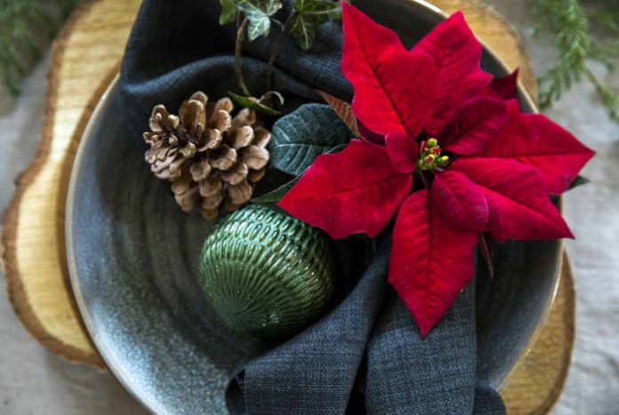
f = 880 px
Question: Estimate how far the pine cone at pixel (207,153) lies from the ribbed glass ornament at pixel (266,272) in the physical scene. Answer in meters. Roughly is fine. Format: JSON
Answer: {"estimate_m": 0.07}

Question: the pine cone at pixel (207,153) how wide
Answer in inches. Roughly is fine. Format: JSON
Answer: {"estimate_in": 2}

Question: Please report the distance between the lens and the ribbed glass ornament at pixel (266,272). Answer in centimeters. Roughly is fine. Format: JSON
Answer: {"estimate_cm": 41}

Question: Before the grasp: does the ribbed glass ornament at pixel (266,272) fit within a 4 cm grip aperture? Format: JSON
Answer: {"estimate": false}

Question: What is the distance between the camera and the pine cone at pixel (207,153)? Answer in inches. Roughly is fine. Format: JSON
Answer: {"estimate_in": 17}

